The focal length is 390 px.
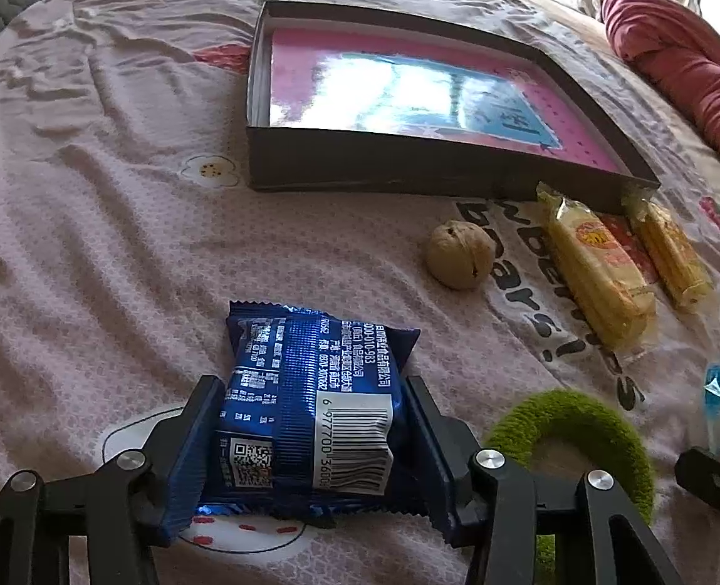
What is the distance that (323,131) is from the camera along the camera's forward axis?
0.551ft

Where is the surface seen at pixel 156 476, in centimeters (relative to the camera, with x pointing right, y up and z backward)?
(-4.2, -4.0, -6.7)

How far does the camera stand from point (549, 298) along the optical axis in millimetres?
179

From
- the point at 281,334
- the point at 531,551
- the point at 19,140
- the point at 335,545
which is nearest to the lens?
the point at 531,551

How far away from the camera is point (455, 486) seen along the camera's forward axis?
0.074m

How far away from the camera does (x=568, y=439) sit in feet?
0.412

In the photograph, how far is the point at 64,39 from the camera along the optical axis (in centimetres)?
25.5

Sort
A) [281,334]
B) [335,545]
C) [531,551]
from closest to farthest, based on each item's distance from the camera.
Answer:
[531,551], [335,545], [281,334]

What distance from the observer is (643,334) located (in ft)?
0.517

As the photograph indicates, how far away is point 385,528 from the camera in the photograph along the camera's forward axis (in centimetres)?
10.4

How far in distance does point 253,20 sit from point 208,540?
1.351 feet

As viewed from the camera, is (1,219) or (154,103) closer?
(1,219)

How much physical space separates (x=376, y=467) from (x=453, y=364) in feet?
0.194

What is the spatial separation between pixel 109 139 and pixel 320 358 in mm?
187

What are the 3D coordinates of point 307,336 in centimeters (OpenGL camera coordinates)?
(-1.7, -1.4, -12.1)

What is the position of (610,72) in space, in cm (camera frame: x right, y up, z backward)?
(44.5, 36.7, -48.1)

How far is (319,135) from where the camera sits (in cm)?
16.9

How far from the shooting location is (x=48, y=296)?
119mm

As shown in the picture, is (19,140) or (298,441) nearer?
(298,441)

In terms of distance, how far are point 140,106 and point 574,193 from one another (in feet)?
0.959

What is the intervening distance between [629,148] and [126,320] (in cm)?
37.3

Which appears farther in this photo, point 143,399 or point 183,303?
point 183,303
